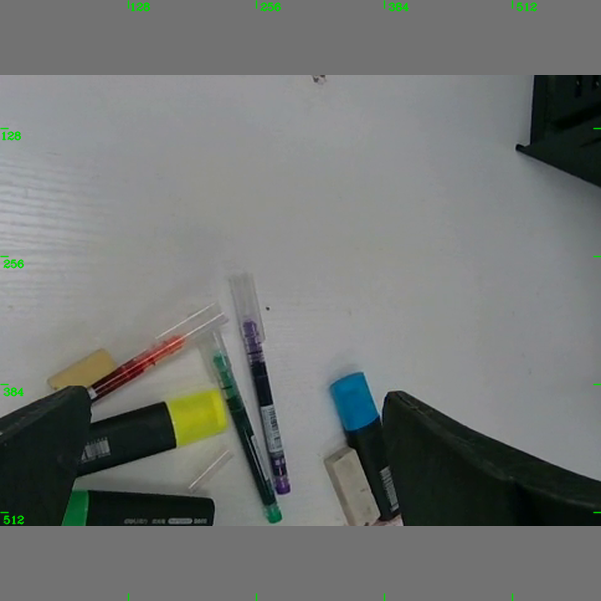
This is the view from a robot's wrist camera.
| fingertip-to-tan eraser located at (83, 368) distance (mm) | 124 |
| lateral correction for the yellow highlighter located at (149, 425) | left |
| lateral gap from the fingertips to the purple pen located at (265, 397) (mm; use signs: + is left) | -14 |
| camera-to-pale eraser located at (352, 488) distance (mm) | 321 |
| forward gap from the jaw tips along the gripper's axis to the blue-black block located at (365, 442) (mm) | 72 |
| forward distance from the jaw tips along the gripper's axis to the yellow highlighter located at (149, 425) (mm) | 50 |
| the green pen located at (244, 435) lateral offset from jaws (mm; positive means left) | -1 |
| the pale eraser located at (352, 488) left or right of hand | right |
